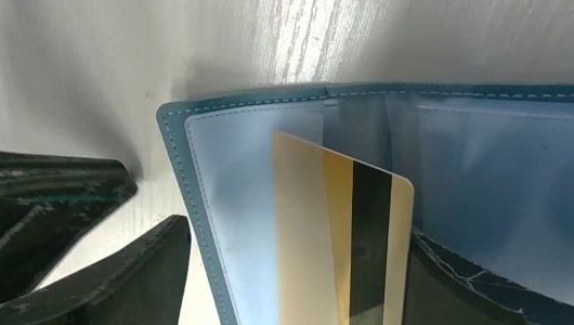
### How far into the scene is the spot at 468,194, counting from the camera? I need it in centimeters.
About 13.0cm.

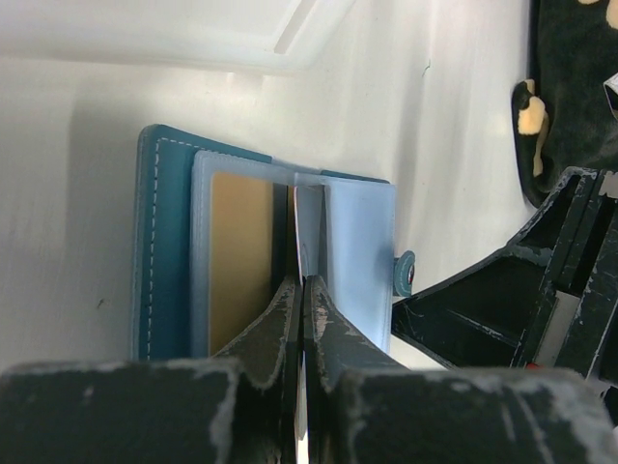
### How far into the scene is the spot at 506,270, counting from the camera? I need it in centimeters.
About 18.5cm.

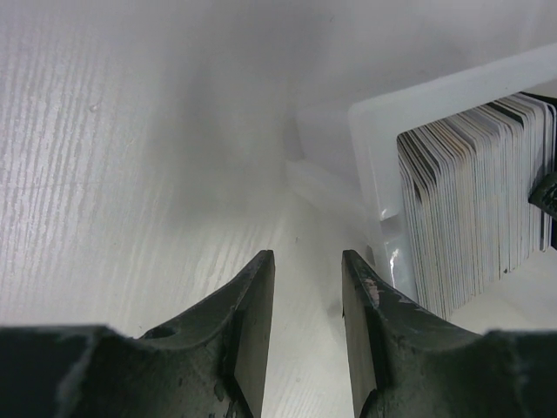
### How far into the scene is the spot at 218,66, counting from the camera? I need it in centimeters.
About 14.9cm.

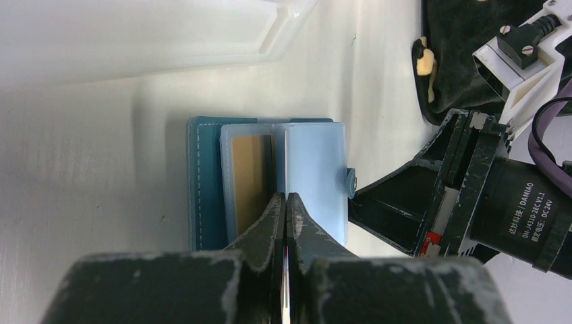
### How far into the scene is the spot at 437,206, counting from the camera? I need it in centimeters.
About 17.6cm.

